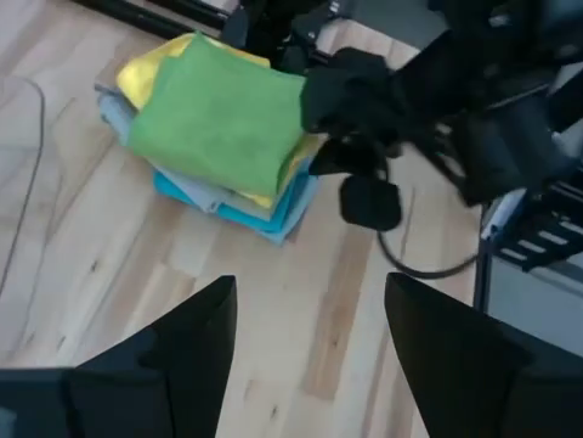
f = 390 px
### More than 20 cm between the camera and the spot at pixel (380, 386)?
Yes.

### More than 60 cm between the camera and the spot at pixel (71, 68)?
No.

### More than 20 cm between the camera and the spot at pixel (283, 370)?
Yes.

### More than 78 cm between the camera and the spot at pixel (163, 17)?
No.

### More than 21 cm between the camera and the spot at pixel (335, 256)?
Yes.

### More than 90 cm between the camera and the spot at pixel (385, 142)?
No.

